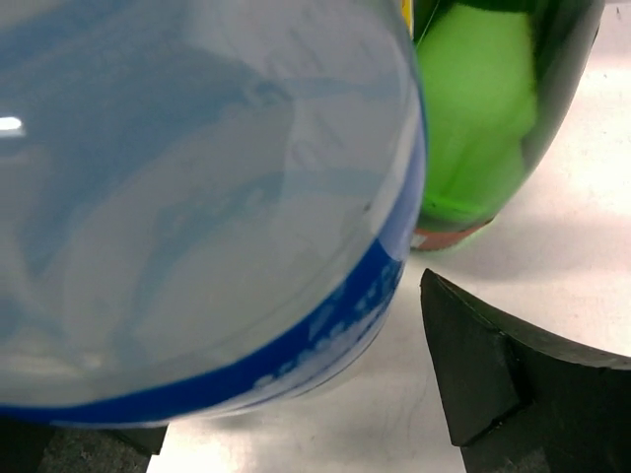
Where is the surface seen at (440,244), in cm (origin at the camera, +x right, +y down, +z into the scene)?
(5.5, 0.5, 18.3)

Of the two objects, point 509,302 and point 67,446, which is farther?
point 509,302

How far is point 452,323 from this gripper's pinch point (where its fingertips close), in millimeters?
57

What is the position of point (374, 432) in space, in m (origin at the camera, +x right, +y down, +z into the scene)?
(0.022, 0.088, 0.171)

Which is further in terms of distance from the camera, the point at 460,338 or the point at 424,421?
the point at 424,421

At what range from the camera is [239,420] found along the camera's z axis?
0.175m

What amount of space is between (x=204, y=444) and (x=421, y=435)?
0.097 m

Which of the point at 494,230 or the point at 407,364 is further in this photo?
the point at 494,230

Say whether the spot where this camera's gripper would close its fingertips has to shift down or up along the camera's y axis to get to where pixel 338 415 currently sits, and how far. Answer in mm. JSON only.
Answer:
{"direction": "down", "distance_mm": 63}

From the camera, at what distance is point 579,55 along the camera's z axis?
0.099m

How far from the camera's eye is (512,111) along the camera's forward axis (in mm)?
103

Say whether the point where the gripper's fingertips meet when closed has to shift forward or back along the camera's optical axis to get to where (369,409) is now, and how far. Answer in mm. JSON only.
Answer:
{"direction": "forward", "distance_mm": 25}

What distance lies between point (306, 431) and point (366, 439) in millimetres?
27

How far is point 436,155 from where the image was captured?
12.0 centimetres

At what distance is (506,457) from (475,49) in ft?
0.299

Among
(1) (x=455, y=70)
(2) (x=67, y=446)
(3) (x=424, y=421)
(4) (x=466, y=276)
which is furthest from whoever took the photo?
(4) (x=466, y=276)

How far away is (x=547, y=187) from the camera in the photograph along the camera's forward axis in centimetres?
21.0

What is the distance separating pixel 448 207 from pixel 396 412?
9.6 centimetres

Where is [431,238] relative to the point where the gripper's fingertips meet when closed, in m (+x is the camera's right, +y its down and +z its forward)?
(0.053, -0.016, 0.024)

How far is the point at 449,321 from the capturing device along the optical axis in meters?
0.114

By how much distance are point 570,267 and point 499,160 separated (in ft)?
0.365

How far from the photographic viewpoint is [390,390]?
0.581 ft

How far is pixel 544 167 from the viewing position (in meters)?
0.214

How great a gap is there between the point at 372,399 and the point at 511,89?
0.139 metres

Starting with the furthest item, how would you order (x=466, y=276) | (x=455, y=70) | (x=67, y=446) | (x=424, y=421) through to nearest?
(x=466, y=276) → (x=424, y=421) → (x=455, y=70) → (x=67, y=446)

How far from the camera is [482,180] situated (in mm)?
125

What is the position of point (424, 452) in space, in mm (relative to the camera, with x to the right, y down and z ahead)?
(44, 95, 168)
